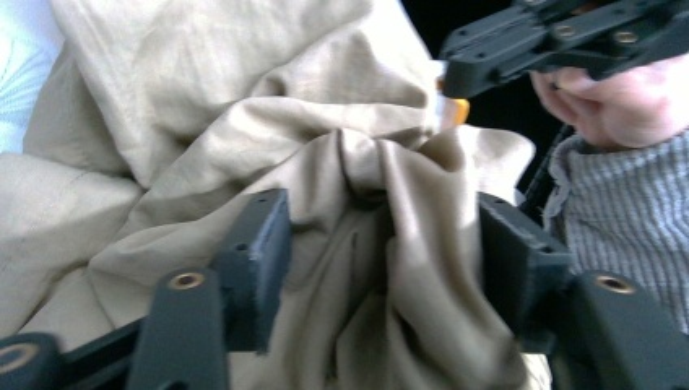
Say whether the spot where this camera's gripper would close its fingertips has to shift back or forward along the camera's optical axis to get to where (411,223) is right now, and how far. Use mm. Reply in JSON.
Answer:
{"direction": "back", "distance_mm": 25}

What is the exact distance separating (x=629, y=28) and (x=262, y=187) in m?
0.153

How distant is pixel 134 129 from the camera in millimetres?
150

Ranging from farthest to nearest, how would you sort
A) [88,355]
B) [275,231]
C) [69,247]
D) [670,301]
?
1. [670,301]
2. [69,247]
3. [275,231]
4. [88,355]

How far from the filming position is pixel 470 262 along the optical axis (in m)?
0.083

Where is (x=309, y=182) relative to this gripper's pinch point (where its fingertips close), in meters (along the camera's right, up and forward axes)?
(-0.022, 0.012, 0.007)

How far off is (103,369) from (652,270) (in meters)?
0.310

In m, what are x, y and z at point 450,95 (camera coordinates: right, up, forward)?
(0.043, 0.041, 0.144)

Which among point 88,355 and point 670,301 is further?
point 670,301

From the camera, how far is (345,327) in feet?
0.324

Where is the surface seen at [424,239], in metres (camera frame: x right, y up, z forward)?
(0.020, -0.011, 0.087)

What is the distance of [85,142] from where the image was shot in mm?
161

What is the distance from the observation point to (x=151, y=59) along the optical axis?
14.9 centimetres

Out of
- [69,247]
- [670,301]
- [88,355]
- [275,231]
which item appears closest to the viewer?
[88,355]

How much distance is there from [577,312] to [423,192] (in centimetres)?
4.4

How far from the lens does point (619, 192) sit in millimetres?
233

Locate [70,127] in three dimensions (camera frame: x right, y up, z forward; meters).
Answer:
(-0.124, 0.031, 0.158)

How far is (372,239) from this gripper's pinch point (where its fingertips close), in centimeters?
0.8

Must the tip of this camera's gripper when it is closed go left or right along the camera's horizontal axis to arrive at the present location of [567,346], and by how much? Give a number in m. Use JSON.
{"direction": "right", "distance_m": 0.033}

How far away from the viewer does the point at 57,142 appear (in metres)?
0.155

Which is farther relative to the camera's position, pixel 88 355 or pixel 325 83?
pixel 325 83

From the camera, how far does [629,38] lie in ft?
0.437

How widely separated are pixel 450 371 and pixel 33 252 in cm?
14.5

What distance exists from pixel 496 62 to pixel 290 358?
12.6 cm

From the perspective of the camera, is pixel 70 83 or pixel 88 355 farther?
pixel 70 83

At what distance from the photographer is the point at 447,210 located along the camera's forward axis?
0.293ft

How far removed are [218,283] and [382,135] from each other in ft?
0.287
